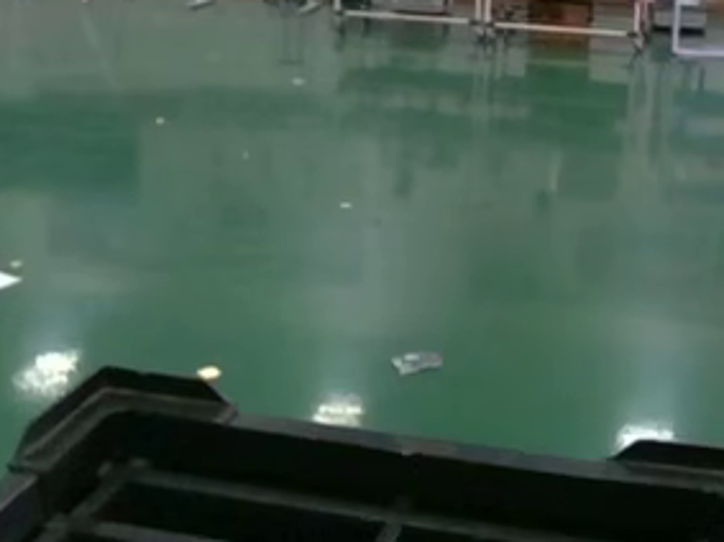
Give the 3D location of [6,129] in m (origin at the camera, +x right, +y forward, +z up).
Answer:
(-1.514, 4.578, 0.624)

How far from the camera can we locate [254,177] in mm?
3954

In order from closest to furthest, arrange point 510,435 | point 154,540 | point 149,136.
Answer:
point 154,540 < point 510,435 < point 149,136

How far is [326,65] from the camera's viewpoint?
6078 millimetres

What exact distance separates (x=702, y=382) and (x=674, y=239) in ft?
3.369

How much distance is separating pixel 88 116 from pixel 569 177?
90.12 inches

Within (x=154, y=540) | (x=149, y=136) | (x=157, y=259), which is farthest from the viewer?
(x=149, y=136)

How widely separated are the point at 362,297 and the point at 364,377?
1.498ft

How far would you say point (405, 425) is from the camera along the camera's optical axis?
2.222 m

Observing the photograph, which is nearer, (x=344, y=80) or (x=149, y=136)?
(x=149, y=136)

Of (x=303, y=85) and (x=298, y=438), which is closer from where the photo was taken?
(x=298, y=438)

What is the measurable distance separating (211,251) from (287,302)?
47.3 cm

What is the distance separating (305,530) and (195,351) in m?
2.104

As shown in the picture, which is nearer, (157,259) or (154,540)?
(154,540)

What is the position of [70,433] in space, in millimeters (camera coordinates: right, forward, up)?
(-143, 540, -79)

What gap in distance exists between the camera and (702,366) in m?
2.447

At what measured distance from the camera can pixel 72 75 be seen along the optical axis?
5640 millimetres

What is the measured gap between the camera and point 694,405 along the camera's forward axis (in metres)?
2.272

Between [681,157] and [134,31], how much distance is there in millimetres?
4083

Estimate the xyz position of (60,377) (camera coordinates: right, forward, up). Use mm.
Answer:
(-677, 2462, -235)

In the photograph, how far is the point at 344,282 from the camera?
2.981 meters

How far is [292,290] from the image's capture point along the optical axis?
115.21 inches

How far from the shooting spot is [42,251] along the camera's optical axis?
3224 millimetres
